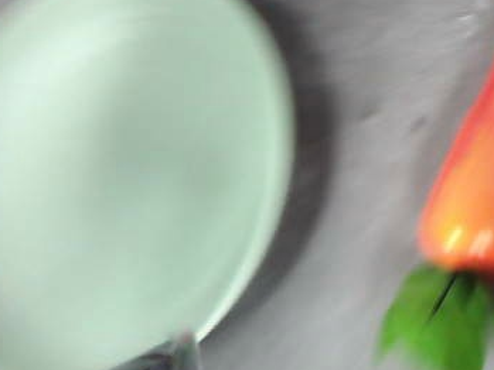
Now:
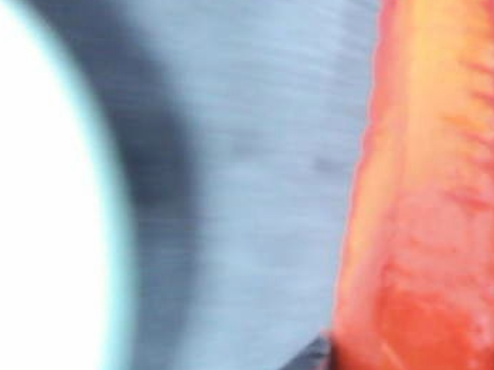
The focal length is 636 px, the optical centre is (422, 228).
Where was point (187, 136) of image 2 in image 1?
[332, 102]
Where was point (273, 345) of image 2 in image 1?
[372, 234]
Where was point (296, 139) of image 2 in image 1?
[401, 107]
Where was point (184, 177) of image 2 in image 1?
[327, 127]
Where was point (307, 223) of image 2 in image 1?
[402, 160]
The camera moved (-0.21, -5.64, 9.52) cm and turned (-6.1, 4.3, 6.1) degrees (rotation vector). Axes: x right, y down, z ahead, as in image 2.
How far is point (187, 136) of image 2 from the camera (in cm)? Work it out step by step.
Match in image 1: (332, 102)
Lens distortion: small
Without the rotation = (332, 102) rotated by (6.1, -4.3, -6.1) degrees = (262, 41)
Parallax in y = 41 - 136 = -95 px
Pixels from centre = 41 - 228 = -187 px
Depth = (focal length × move down - pixels from centre × move ahead) / parallax = (636 × (-5.64) - (-187) × 9.52) / (-95) = (-3587.04 - (-1780.24)) / (-95) = -1806.8 / (-95) = 19.0 cm
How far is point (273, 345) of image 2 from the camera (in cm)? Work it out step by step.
Match in image 1: (372, 234)
Lens distortion: small
Without the rotation = (372, 234) rotated by (6.1, -4.3, -6.1) degrees = (321, 174)
Parallax in y = 174 - 345 = -171 px
Pixels from centre = 174 - 228 = -54 px
Depth = (focal length × move down - pixels from centre × move ahead) / parallax = (636 × (-5.64) - (-54) × 9.52) / (-171) = (-3587.04 - (-514.08)) / (-171) = -3072.96 / (-171) = 18.0 cm
